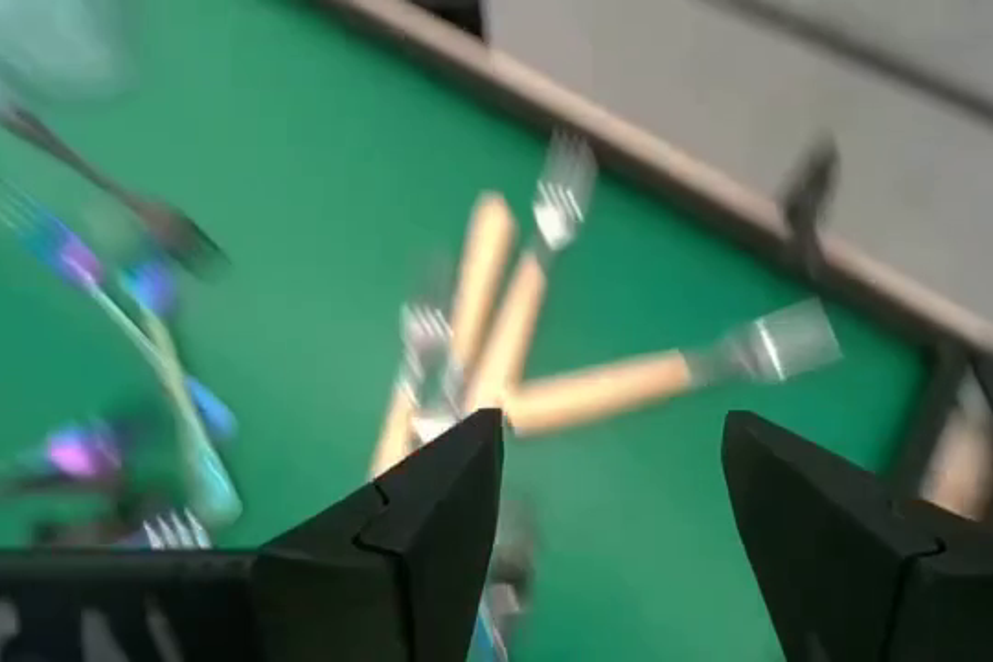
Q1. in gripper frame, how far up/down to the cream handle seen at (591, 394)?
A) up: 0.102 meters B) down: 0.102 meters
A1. B)

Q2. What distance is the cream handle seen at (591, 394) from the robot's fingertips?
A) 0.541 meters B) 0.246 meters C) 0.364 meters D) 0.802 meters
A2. B)

